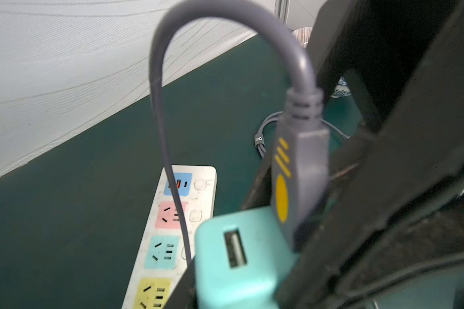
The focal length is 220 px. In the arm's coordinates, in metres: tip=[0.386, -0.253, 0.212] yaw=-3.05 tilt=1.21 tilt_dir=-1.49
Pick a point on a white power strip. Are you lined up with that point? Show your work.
White power strip: at (159, 263)
Where the gripper would land if it went straight down: (250, 266)
Offset right in the image ~ -0.097 m
Offset up in the image ~ 0.046 m
Image right, in the arm's axes = (cos(yaw), sin(yaw)) = (cos(-3.05), sin(-3.05)) = (-0.996, -0.091)
Image up, in the arm's axes = (-sin(yaw), cos(yaw)) = (0.091, -0.996)
Move = offset right * image right + offset up * image up = -0.097 * (-0.996, -0.091) + 0.046 * (0.091, -0.996) = (0.101, -0.037) m
Goal = tip + move = (0.386, -0.253) + (0.101, -0.037) = (0.487, -0.290) m
Distance to move = sqrt(0.101**2 + (-0.037)**2) = 0.108 m
Lined up (within 0.02 m)? 0.108 >= 0.02, so no
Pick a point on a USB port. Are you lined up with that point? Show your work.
USB port: at (232, 236)
Where the gripper would land if it went straight down: (250, 266)
Offset right in the image ~ -0.007 m
Offset up in the image ~ 0.000 m
Image right, in the arm's axes = (cos(yaw), sin(yaw)) = (cos(-3.05), sin(-3.05)) = (-0.996, -0.091)
Image up, in the arm's axes = (-sin(yaw), cos(yaw)) = (0.091, -0.996)
Move = offset right * image right + offset up * image up = -0.007 * (-0.996, -0.091) + 0.000 * (0.091, -0.996) = (0.007, 0.001) m
Goal = tip + move = (0.386, -0.253) + (0.007, 0.001) = (0.393, -0.252) m
Distance to move = sqrt(0.007**2 + 0.001**2) = 0.007 m
Lined up (within 0.02 m)? 0.007 < 0.02, so yes
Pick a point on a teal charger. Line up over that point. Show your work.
Teal charger: at (248, 306)
Where the gripper would land if it went straight down: (250, 266)
Offset right in the image ~ -0.002 m
Offset up in the image ~ -0.018 m
Image right, in the arm's axes = (cos(yaw), sin(yaw)) = (cos(-3.05), sin(-3.05)) = (-0.996, -0.091)
Image up, in the arm's axes = (-sin(yaw), cos(yaw)) = (0.091, -0.996)
Move = offset right * image right + offset up * image up = -0.002 * (-0.996, -0.091) + (-0.018) * (0.091, -0.996) = (0.000, 0.018) m
Goal = tip + move = (0.386, -0.253) + (0.000, 0.018) = (0.386, -0.235) m
Distance to move = sqrt(0.000**2 + 0.018**2) = 0.018 m
Lined up before moving (within 0.02 m)? 0.018 < 0.02, so yes
